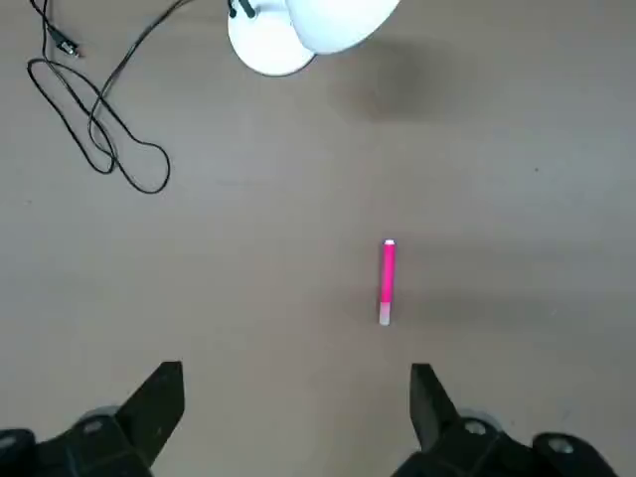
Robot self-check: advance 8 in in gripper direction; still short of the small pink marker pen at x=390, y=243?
yes
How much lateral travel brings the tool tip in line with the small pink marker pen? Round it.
Centering the tool tip on the small pink marker pen calls for a sideways translation of 4 in to the right.
